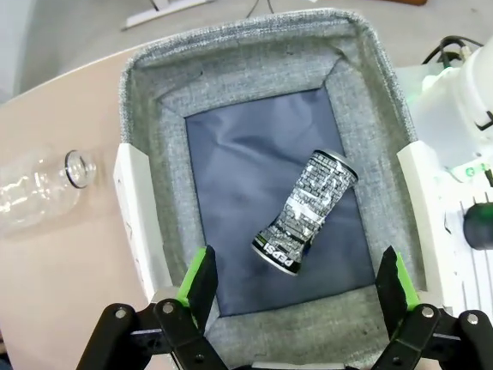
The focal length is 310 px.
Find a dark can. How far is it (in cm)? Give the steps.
Pixel: (306, 211)
Endpoints: (271, 263), (341, 158)
Apparent span = √((341 − 271)² + (263 − 158)²) = 126 px
Actual span ≈ 10.7 cm
Depth = focal length × actual span / apparent span = 310 × 10.7 / 126 = 26.3 cm
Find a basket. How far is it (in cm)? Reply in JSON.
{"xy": [258, 42], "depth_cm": 26.2}
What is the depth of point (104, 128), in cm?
32.7
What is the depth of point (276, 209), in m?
0.304
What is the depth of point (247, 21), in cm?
23.7
